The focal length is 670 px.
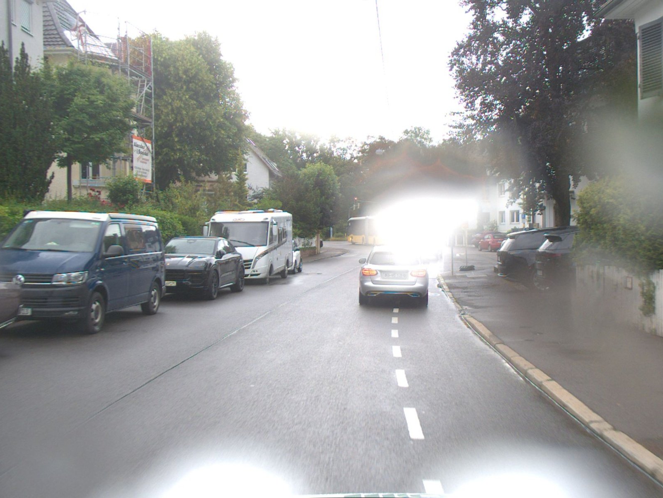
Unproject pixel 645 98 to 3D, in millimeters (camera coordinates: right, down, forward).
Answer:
(6947, -3161, 14489)

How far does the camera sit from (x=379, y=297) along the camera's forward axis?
1662 cm

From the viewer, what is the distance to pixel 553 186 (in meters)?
19.8

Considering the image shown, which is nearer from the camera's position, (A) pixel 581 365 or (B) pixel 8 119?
(A) pixel 581 365

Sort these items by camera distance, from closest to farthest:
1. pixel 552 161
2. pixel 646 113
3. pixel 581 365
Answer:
pixel 581 365, pixel 646 113, pixel 552 161

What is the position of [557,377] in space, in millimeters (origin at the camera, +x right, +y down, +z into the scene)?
(2508, 1362, 7323)

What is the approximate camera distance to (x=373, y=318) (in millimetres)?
14141

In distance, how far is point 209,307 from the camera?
16063 millimetres

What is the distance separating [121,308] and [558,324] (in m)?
8.03

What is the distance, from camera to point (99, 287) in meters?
11.7

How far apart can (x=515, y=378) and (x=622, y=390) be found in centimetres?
152

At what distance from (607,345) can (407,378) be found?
3.39 m

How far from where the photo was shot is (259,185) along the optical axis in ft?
206

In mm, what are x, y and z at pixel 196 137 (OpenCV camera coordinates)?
(-8354, -6590, 41824)

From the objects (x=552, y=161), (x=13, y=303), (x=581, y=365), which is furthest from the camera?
(x=552, y=161)

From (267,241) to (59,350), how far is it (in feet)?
56.8

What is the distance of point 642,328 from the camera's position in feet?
36.1

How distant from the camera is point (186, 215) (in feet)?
101

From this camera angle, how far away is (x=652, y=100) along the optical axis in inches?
560

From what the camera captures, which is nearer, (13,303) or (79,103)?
(13,303)

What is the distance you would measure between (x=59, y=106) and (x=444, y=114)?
11693 millimetres

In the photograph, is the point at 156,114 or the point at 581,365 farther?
the point at 156,114

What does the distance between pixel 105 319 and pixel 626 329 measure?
890 cm
